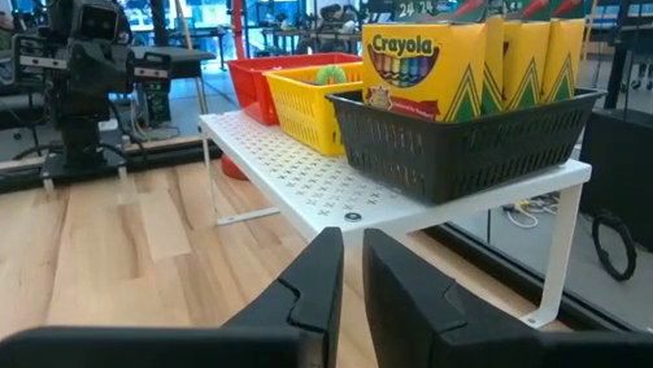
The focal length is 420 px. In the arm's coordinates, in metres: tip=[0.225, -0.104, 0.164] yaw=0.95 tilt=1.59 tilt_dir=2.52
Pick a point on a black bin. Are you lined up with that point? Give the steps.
Black bin: pixel (465, 142)
Going straight down, the gripper lands: below the image
Error right in the image ≈ 0.067 m
Error up in the image ≈ 0.117 m
Image right, in the arm's axes = (cos(yaw), sin(yaw)) = (cos(0.95), sin(0.95)) = (0.582, 0.813)
Image up, in the arm's axes = (-sin(yaw), cos(yaw)) = (-0.813, 0.582)
Move = error right × image right + error up × image up = 0.067 × (0.582, 0.813) + 0.117 × (-0.813, 0.582) = (-0.056, 0.123) m
Target = tip + move = (0.225, -0.104) + (-0.056, 0.123) = (0.169, 0.019) m
Distance to move = √((-0.056)² + 0.123²) = 0.135 m
Lined up (within 0.02 m)? 0.135 ≥ 0.02, so no
